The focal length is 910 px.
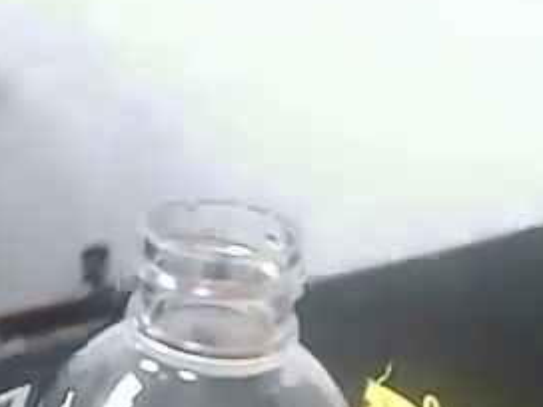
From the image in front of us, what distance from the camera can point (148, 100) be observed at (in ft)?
4.650

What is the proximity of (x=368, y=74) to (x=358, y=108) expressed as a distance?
4.4cm

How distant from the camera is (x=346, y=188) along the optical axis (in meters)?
1.144

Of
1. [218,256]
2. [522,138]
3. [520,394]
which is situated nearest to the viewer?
[218,256]

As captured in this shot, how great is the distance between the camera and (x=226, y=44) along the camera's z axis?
1.249m

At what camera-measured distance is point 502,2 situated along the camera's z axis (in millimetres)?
921

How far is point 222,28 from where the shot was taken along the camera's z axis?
4.095ft

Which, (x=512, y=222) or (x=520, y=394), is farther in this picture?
(x=512, y=222)

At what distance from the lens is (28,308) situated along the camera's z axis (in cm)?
173.5

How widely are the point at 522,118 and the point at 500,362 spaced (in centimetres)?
40.5

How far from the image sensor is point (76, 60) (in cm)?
150.8

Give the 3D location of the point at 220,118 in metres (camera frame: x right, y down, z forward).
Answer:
(-0.073, -0.121, 1.304)

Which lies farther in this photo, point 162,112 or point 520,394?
point 162,112

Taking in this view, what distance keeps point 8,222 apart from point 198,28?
660mm

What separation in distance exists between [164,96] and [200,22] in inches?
6.14

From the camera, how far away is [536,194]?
0.940m

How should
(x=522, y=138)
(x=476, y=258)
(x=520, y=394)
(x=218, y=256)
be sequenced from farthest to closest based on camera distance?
(x=522, y=138), (x=476, y=258), (x=520, y=394), (x=218, y=256)

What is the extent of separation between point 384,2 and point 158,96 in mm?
473

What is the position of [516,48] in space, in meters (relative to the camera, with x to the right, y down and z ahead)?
(0.232, -0.148, 0.921)

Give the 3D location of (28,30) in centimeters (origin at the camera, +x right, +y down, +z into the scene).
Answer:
(-42.4, -30.3, 156.9)

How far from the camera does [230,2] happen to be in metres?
1.223

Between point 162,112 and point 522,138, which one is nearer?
point 522,138

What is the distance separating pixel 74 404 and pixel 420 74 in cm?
93.7
